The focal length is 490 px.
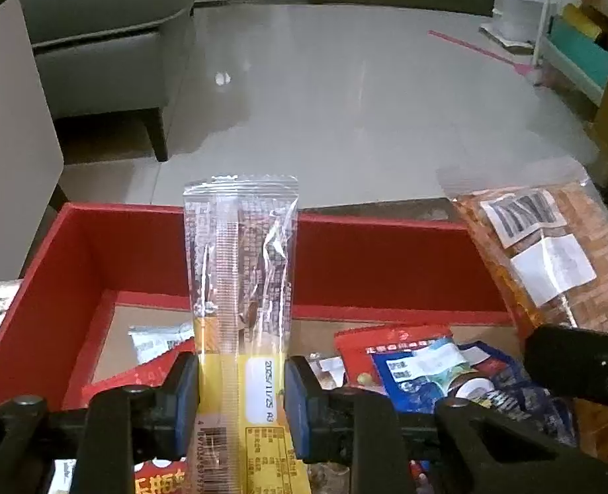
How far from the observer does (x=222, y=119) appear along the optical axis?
0.98m

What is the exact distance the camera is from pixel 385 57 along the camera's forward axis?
1243mm

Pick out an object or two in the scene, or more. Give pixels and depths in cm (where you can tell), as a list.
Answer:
- narrow clear-and-yellow biscuit sleeve (241, 269)
- snack box (370, 247): 25.6 cm

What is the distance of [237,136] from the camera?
3.050 feet

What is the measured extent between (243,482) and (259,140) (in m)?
0.84

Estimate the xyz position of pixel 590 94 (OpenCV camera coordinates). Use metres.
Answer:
(0.637, -0.328, 0.911)

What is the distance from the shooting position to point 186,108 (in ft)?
3.31

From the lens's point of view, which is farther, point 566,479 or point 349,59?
point 349,59

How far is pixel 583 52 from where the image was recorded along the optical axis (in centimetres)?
93.0

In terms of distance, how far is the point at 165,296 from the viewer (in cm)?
28.4

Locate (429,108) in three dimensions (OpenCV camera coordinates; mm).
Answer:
(285, -304, 1046)

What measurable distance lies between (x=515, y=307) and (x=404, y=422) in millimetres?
69

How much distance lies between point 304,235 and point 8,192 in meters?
0.41

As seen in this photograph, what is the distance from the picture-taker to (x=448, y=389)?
0.20 meters

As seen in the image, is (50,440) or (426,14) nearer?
(50,440)

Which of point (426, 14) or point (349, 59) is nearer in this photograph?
point (349, 59)

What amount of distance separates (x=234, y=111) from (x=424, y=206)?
686mm

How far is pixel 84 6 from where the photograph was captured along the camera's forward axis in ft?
1.95
